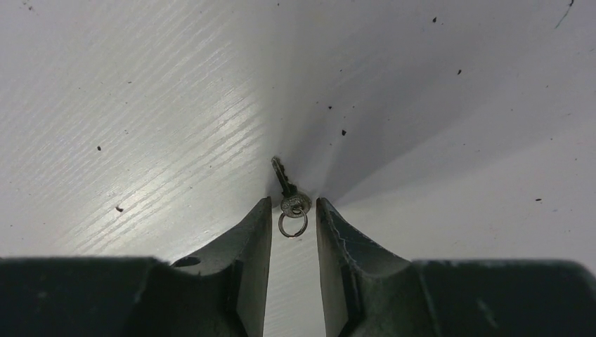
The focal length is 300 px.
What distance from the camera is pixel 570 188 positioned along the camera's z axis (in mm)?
141

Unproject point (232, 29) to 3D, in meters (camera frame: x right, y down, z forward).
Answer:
(-0.023, -0.052, 0.112)

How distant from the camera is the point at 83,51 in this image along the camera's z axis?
0.118 metres

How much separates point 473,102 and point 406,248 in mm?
83

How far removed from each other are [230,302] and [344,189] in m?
0.097

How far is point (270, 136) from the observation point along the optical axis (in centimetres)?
13.4

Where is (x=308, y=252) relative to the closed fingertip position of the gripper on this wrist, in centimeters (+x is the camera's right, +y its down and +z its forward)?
(0.8, 2.9, 2.0)

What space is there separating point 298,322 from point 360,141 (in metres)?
0.138

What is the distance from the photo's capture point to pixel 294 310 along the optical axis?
0.646ft

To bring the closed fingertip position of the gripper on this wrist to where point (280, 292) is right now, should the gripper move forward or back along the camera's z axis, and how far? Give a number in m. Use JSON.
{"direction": "forward", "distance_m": 0.039}

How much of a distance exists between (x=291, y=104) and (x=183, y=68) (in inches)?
1.78

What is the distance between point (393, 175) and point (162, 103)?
107 millimetres

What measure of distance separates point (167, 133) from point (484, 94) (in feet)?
0.439

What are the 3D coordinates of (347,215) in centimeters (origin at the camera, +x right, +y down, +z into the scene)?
(2.6, 2.4, 15.5)

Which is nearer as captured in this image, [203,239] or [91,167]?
[91,167]

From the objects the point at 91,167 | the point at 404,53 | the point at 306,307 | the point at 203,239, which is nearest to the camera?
the point at 404,53

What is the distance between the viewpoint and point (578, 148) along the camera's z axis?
13.1cm

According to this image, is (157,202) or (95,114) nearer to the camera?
(95,114)

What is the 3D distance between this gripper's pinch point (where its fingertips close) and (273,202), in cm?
1.0

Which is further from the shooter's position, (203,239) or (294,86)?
(203,239)

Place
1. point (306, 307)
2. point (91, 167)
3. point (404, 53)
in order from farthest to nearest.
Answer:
point (306, 307) > point (91, 167) > point (404, 53)

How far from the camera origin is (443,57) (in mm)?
114

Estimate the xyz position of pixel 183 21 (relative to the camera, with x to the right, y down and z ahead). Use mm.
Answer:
(-42, -55, 111)

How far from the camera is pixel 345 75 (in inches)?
4.68

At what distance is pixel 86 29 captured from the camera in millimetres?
114

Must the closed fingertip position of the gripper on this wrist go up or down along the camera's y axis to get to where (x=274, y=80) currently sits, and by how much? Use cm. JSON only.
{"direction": "up", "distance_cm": 5.2}

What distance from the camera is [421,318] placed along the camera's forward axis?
3.3cm
